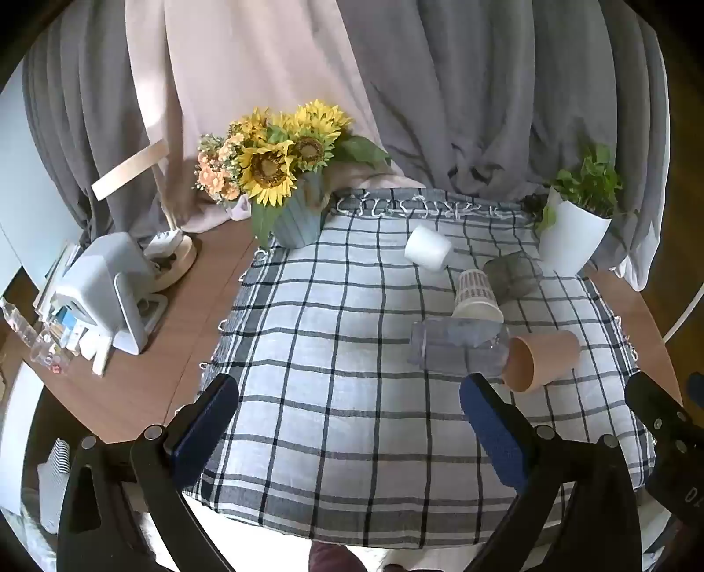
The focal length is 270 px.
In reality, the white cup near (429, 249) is 6.9 centimetres wide.
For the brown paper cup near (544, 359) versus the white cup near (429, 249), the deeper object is the white cup.
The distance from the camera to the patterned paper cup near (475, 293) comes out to 32.5 centimetres.
